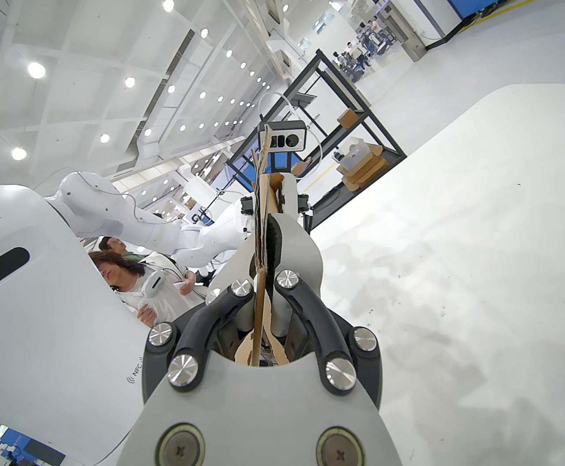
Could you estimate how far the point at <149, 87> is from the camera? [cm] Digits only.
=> 350.5
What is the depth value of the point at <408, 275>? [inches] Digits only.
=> 11.5
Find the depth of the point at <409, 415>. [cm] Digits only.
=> 18.6
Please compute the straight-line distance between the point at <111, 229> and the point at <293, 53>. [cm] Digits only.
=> 576.4
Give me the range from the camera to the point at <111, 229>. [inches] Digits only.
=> 17.5
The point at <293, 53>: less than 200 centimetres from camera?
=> Nope.
